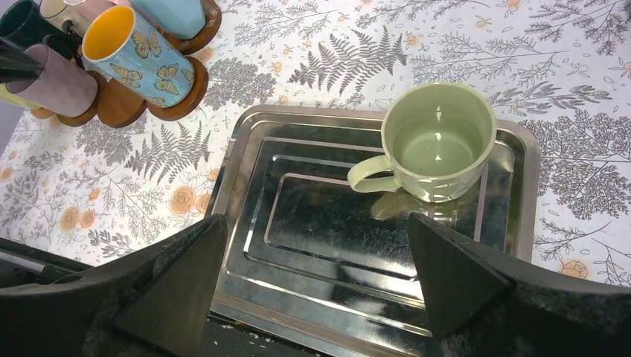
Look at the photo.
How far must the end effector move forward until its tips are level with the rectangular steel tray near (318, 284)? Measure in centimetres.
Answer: 5.3 centimetres.
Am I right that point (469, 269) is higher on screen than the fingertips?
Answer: No.
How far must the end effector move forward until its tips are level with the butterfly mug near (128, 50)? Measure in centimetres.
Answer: 28.0 centimetres.
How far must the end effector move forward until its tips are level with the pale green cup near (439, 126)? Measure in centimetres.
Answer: 16.9 centimetres.
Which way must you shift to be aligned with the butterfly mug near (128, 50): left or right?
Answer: Left.
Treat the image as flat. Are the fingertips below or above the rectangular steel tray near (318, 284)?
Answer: Above.
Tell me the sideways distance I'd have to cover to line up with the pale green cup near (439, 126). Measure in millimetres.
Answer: Right by 122 millimetres.
